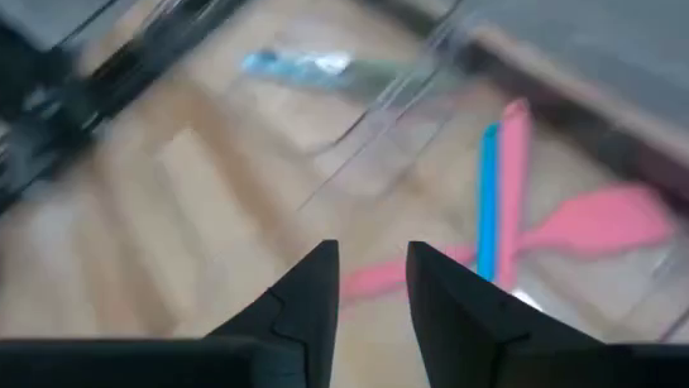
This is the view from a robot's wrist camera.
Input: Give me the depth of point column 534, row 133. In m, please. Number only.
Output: 0.302
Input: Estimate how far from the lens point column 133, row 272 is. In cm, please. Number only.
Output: 38.0
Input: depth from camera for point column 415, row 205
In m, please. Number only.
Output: 0.311
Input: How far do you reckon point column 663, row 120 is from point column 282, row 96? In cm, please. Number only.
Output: 30.5
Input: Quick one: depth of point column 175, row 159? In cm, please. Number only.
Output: 42.3
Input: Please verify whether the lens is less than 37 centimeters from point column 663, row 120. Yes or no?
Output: Yes
